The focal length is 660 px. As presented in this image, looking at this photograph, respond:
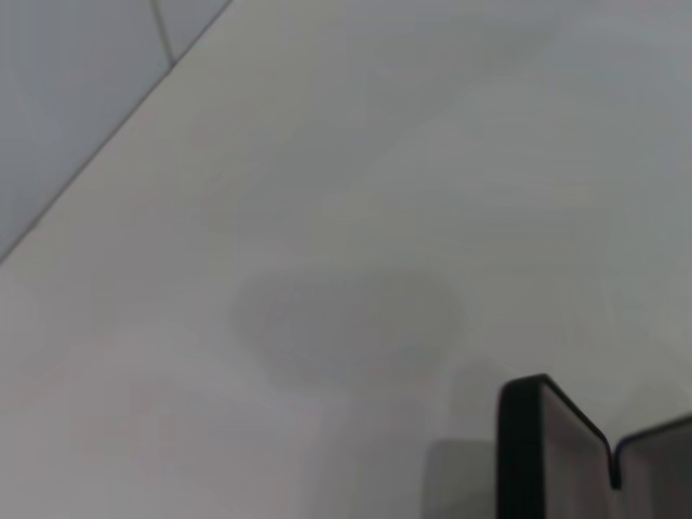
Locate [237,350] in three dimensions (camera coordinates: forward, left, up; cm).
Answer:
(29.2, 4.5, -3.9)

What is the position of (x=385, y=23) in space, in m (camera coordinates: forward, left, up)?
(0.437, -0.031, 0.158)

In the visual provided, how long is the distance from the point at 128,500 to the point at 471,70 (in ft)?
1.00

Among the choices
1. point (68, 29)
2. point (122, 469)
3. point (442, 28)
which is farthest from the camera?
point (442, 28)

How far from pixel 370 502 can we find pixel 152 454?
0.09m

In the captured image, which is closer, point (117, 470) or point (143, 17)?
point (117, 470)

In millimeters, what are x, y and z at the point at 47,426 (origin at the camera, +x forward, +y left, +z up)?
(275, 120, -68)

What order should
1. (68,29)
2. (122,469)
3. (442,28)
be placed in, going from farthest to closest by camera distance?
1. (442,28)
2. (68,29)
3. (122,469)

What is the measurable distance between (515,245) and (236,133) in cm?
16.7

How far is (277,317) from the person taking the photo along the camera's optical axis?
30.2 centimetres

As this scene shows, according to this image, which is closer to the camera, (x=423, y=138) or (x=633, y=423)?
(x=633, y=423)

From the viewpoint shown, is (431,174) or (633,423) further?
(431,174)

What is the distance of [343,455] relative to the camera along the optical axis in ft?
0.86

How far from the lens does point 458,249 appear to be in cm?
32.3

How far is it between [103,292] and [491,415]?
0.18 m

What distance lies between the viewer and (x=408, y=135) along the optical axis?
14.63 inches

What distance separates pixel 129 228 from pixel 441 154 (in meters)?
0.17

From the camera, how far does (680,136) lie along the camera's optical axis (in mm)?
366

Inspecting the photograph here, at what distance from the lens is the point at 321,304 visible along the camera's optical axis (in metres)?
0.31

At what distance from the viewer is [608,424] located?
26.7 centimetres

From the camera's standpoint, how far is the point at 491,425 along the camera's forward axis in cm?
26.9

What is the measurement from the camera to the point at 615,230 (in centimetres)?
32.7

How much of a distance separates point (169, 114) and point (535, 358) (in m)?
0.24
